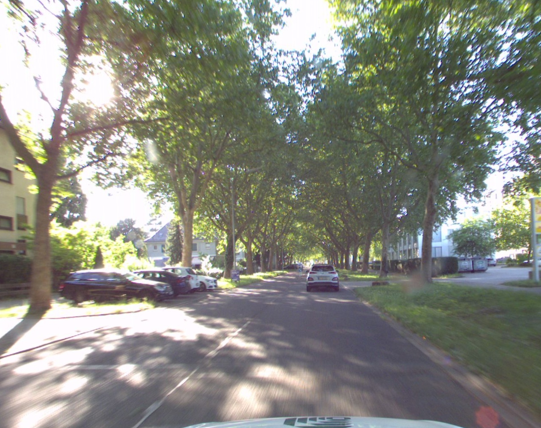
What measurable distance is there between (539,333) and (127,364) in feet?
23.1

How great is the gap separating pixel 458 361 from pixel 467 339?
2.89ft

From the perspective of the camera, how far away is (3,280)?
21694mm

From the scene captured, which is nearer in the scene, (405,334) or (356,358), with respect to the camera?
(356,358)

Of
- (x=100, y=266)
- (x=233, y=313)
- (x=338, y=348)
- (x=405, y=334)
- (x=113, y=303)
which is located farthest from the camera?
(x=100, y=266)

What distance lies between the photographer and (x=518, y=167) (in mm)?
23139

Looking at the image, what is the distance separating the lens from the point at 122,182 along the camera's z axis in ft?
78.2

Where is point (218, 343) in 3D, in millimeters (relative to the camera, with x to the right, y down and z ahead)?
(-975, 2525, 7983)

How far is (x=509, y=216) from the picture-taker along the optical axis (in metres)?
52.3

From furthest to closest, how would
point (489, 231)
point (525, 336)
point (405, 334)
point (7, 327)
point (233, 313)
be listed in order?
point (489, 231) → point (233, 313) → point (7, 327) → point (405, 334) → point (525, 336)

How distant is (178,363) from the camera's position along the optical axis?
6.44m

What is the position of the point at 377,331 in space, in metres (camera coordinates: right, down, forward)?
(2.44, 2.61, 8.81)

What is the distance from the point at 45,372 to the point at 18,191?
26440 mm

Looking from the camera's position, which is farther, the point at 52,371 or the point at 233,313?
the point at 233,313

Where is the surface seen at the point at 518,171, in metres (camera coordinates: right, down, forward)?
(14.38, -2.40, 22.59)

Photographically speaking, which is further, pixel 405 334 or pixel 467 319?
pixel 467 319

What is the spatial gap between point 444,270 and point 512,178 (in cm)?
1350

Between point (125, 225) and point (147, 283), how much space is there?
2497 inches

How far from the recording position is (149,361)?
6.67m

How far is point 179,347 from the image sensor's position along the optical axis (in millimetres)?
7700

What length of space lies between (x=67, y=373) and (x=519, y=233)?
56705 mm

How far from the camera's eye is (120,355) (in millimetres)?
7349

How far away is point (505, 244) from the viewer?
5660 centimetres
